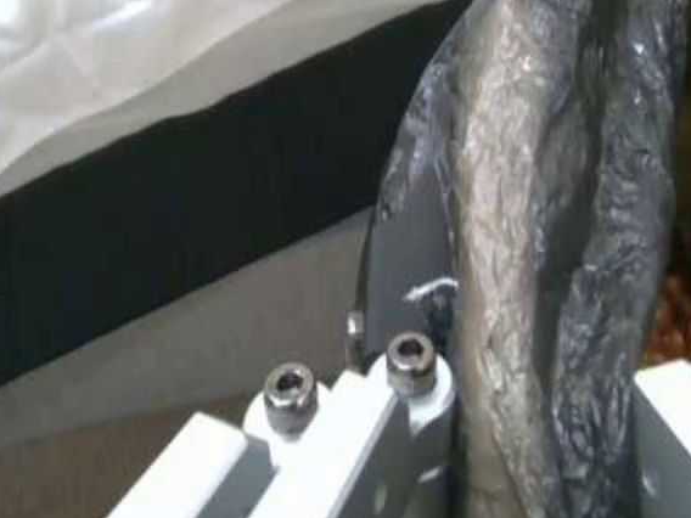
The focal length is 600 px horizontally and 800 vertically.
Q: What is the distance between the camera and pixel (342, 235)? (Unit: m) Leave out the unit.
A: 0.48
Q: Give me the depth of pixel (45, 326). (Unit: m) Leave out the unit.
A: 0.47
Q: Seen from the camera, which is farther off, pixel (116, 288) or pixel (167, 66)?
A: pixel (116, 288)
Q: Quick one: depth of pixel (97, 28)? (Unit: m) Leave out the unit.
A: 0.27
